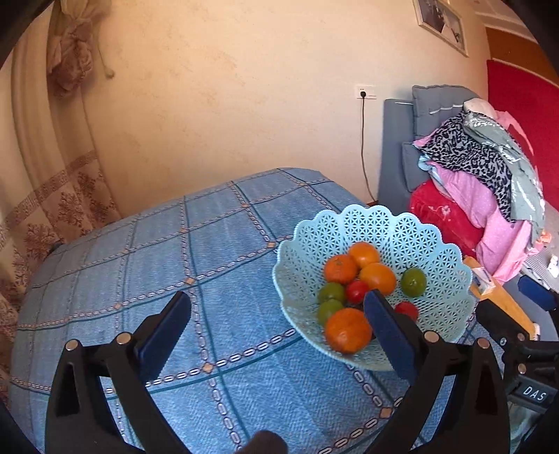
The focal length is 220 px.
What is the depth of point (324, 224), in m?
0.273
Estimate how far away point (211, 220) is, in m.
0.390
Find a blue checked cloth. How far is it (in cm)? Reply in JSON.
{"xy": [239, 372], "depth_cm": 17.7}
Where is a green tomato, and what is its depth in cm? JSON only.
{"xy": [328, 308], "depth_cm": 18.3}
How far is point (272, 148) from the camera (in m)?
1.095
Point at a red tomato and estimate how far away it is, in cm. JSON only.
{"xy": [356, 290], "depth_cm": 20.2}
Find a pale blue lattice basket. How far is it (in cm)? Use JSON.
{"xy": [404, 241], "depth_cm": 25.3}
